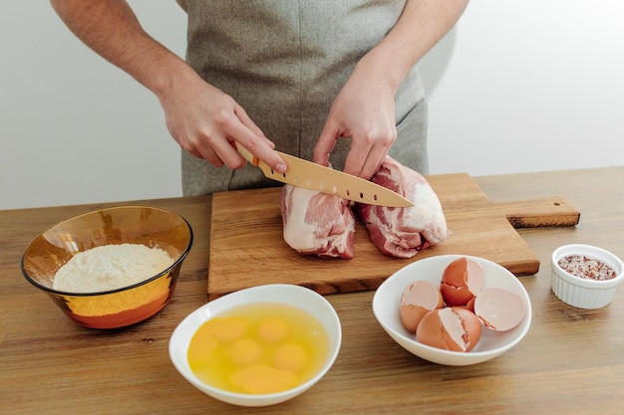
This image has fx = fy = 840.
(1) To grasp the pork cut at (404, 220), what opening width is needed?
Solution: 0.116 m
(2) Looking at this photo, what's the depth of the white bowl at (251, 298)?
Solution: 0.863 m
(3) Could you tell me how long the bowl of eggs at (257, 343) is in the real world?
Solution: 0.166 m
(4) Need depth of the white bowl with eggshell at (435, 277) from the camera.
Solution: 0.888 m
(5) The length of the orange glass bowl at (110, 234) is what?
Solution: 0.185 m
